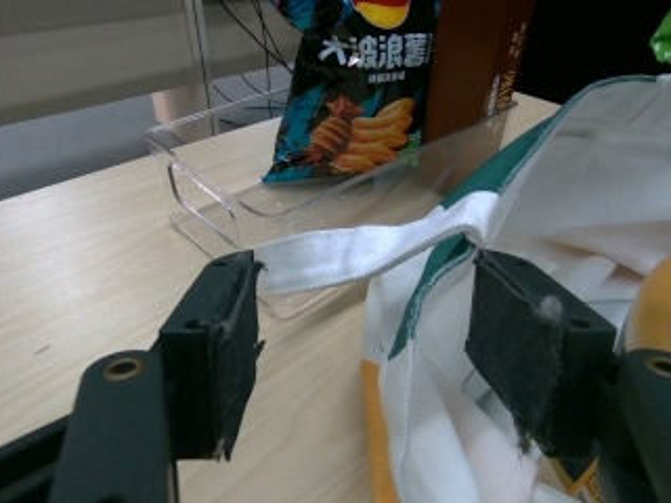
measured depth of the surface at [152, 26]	53.5 inches.
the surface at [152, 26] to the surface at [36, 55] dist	13.1 inches.
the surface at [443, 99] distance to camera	13.9 inches.
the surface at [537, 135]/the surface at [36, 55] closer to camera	The surface at [537, 135].
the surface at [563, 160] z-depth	10.0 inches.
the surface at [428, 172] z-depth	13.3 inches.
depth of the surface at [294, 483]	8.1 inches.
